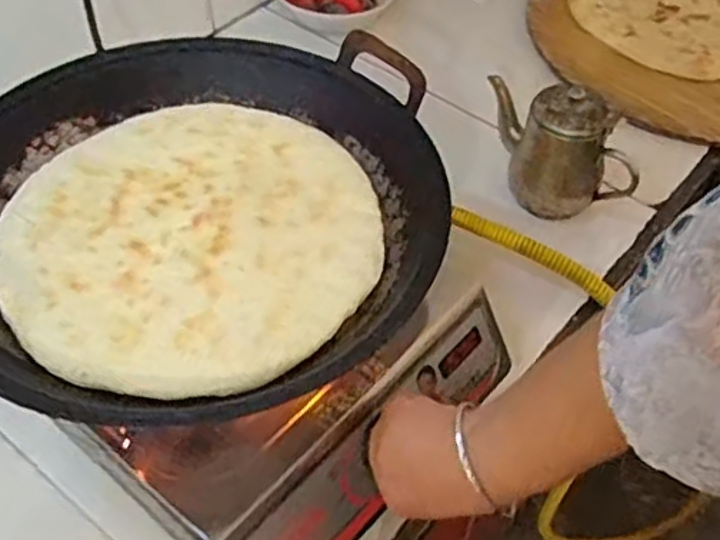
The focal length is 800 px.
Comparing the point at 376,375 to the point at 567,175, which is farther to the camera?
the point at 567,175

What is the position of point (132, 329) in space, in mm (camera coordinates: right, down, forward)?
(-155, 40, 548)

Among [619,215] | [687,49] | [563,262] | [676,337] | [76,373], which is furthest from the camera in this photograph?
[687,49]

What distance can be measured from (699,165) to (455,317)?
44.1cm

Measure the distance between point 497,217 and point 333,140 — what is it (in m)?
0.24

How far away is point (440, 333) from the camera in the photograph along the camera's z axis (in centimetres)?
62.3

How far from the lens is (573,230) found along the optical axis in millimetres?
846

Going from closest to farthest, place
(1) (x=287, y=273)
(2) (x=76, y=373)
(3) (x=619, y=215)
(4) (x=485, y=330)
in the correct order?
(2) (x=76, y=373)
(1) (x=287, y=273)
(4) (x=485, y=330)
(3) (x=619, y=215)

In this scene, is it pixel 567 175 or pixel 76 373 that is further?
pixel 567 175

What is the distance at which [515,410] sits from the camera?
17.75 inches

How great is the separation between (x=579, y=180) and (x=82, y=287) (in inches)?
19.07

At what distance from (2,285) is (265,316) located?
0.19 meters

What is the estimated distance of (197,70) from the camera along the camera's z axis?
2.346 feet

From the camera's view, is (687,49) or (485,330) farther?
(687,49)

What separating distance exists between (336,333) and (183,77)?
0.975 feet

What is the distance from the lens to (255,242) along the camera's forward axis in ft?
1.98

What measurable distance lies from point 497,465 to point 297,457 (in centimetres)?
16.5

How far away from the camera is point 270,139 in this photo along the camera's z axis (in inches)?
26.38

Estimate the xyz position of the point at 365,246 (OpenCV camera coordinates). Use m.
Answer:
(0.004, -0.018, 0.605)

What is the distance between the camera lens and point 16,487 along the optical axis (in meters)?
0.65

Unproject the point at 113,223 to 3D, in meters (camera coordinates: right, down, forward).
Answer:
(-0.189, -0.035, 0.619)

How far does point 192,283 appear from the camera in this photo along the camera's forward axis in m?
0.57

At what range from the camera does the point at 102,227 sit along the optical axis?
61.5 cm
